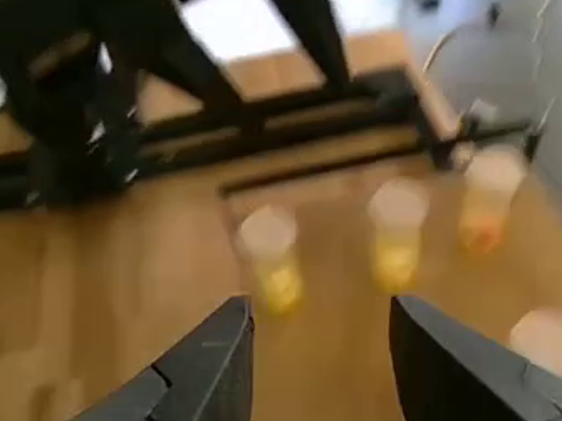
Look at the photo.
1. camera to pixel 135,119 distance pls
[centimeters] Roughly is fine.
It's 60cm away.
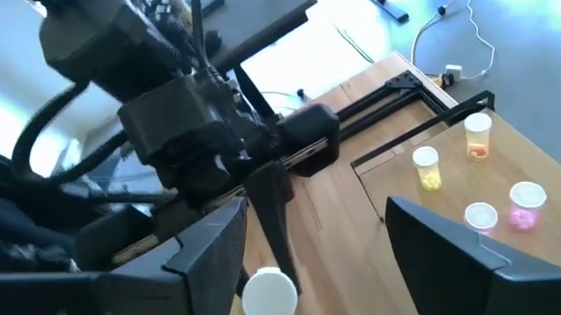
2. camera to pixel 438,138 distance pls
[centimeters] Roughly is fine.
It's 41cm away.
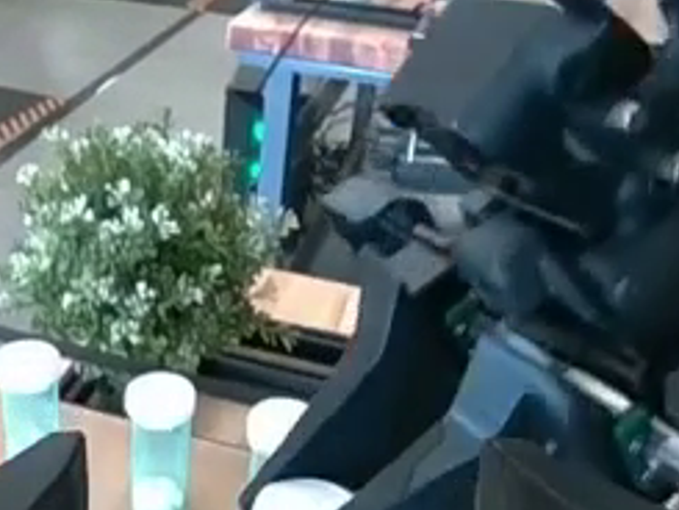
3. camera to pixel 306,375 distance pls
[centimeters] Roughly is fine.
It's 67cm away.
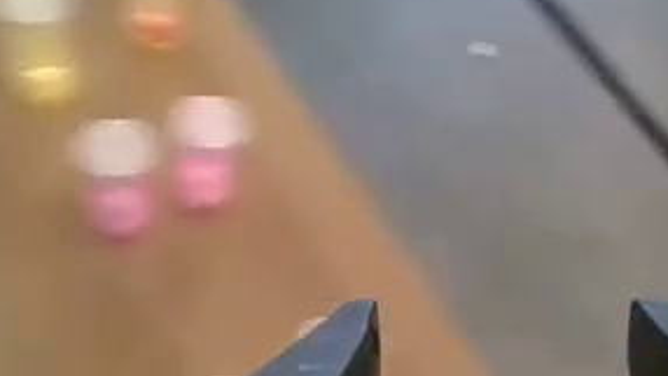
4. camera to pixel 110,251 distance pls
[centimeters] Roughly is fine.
It's 35cm away.
